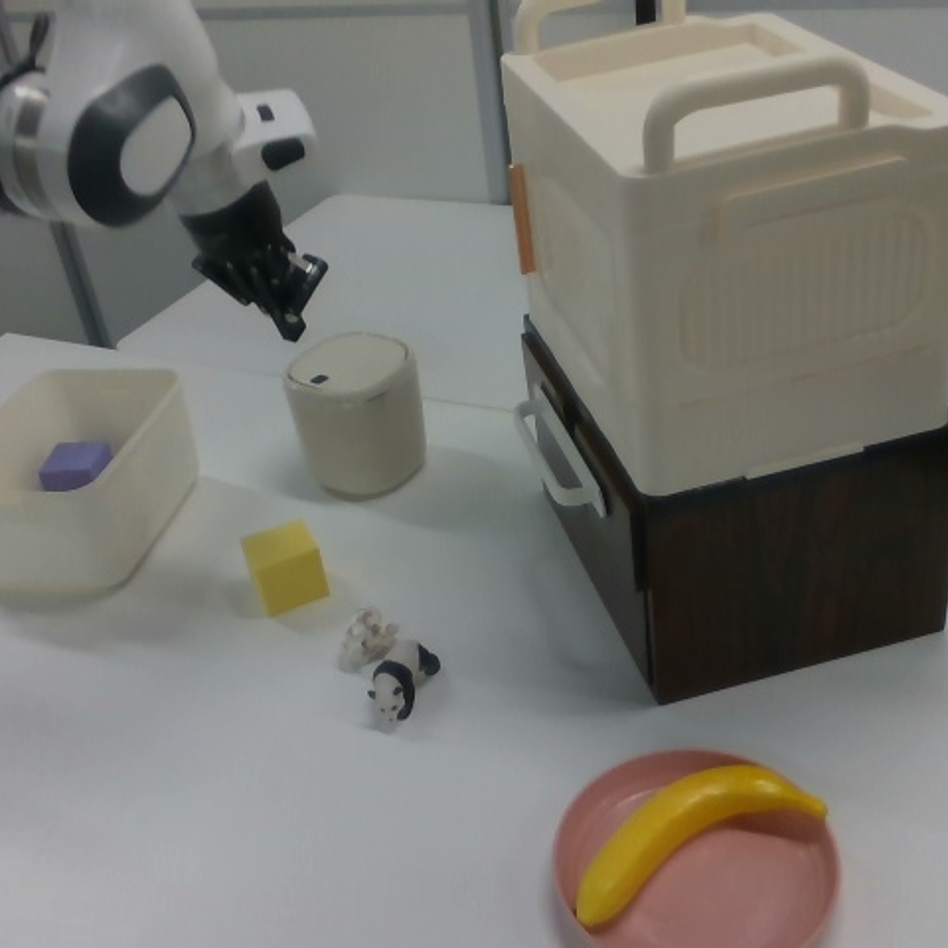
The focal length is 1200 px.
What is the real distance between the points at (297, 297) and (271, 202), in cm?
8.6
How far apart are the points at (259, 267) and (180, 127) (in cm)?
18.2
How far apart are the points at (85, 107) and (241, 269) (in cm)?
25.1
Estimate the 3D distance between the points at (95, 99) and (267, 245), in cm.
21.6
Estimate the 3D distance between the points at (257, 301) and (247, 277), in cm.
3.1
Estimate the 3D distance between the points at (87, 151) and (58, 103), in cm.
3.7
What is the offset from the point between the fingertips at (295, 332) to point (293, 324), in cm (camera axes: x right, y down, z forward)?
0.2, -0.4, -2.3
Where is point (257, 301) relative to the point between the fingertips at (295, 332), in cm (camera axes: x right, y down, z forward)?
-2.6, -2.2, -4.2
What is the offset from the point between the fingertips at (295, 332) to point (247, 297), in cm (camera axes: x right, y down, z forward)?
-3.5, -2.6, -3.7
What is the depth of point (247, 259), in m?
0.98
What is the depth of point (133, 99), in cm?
77.2
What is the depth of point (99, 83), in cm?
76.6
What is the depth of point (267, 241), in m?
0.95
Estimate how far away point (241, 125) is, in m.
0.88
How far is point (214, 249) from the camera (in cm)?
94.1
